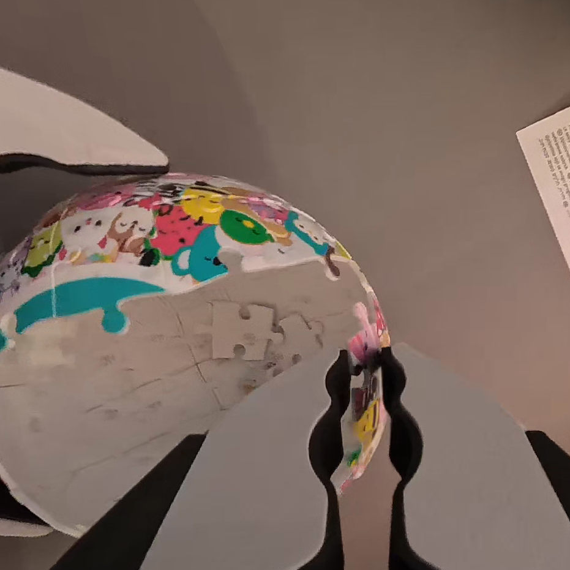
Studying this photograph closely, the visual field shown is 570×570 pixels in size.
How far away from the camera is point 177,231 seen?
13.2cm

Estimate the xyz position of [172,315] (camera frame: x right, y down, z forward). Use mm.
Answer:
(-25, 9, 125)

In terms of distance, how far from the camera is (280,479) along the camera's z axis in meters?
0.082

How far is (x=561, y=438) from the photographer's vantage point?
22.3 cm

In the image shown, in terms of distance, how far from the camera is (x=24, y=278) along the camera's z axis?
0.134m

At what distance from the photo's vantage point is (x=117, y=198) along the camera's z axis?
14.3cm

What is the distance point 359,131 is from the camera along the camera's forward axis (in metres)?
0.253

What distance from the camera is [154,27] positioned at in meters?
0.269

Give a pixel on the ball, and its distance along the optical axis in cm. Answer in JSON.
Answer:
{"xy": [141, 365], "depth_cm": 12.7}

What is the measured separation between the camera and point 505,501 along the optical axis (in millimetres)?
70

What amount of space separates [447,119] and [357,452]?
0.179 m

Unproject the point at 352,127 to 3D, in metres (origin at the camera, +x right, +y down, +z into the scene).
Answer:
(0.036, -0.071, 0.254)
